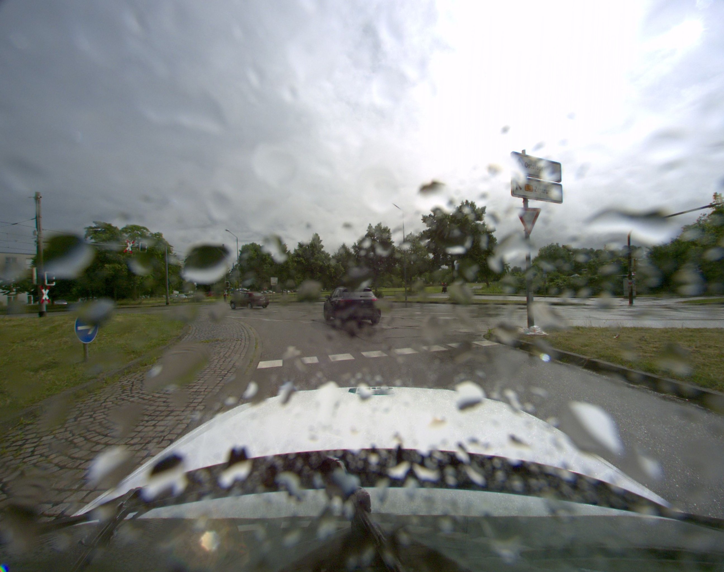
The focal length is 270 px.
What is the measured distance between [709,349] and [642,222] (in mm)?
18174

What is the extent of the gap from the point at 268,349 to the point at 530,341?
20.7 feet

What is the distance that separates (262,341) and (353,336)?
271 cm

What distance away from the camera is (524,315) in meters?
13.0

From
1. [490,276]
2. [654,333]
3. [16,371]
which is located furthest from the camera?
[490,276]

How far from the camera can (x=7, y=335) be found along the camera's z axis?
9.27 meters

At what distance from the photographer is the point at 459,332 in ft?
28.9

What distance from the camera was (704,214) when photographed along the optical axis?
83.7 feet

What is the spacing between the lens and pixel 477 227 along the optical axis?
903 inches

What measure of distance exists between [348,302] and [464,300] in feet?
60.8

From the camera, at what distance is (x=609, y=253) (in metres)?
73.1

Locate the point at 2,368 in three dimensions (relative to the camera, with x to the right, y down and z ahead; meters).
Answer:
(-6.33, 1.45, 4.71)

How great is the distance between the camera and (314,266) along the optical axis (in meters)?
36.0

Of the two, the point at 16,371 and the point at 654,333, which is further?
the point at 654,333

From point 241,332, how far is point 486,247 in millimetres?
22857

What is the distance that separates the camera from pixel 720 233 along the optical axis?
22.2 metres

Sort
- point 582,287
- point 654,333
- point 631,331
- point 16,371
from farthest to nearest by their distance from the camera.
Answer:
point 582,287 → point 631,331 → point 654,333 → point 16,371

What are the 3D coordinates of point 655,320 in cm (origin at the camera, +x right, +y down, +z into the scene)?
(1063, 131, 997)

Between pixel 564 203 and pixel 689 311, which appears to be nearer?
pixel 564 203

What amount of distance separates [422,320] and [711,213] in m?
28.4

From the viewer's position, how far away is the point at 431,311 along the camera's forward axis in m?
16.3

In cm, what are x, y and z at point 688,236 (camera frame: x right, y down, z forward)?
(2989, -439, 2517)

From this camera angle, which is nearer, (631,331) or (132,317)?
(631,331)
